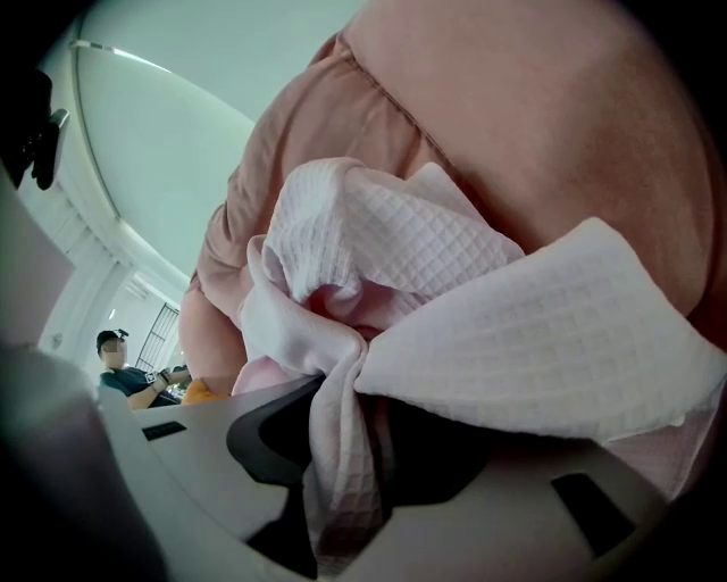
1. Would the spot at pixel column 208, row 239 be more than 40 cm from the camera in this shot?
no
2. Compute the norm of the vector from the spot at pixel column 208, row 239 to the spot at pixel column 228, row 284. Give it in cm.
roughly 6.6 cm
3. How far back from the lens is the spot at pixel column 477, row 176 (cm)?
roughly 8.3 cm
